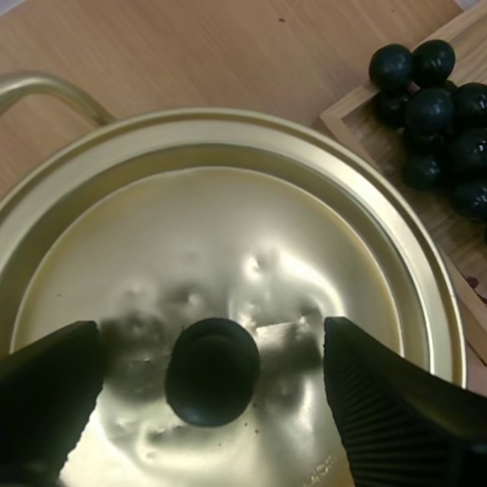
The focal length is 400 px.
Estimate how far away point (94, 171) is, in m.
0.13
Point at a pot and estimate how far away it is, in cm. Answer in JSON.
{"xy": [336, 238], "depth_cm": 14.0}
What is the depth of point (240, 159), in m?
0.14
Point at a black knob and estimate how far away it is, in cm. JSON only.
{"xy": [212, 370], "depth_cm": 10.1}
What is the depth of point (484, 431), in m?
0.05
